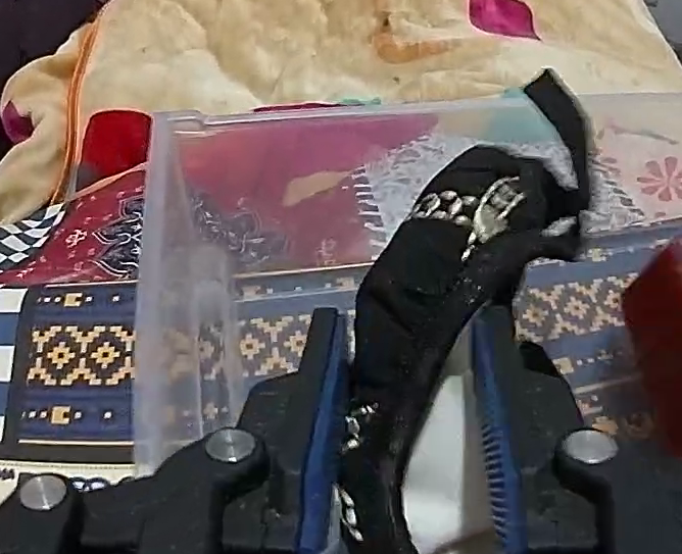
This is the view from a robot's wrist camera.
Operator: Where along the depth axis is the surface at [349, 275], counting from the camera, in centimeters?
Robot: The surface at [349, 275] sits about 24 centimeters away.
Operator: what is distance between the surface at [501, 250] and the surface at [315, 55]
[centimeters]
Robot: Somewhere around 55 centimeters.
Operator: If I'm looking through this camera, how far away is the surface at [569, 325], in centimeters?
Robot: That's 23 centimeters.
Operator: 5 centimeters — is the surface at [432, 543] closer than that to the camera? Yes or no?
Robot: no
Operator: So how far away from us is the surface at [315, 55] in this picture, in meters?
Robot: The surface at [315, 55] sits about 0.62 meters away.
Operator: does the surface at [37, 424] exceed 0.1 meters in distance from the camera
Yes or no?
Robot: yes
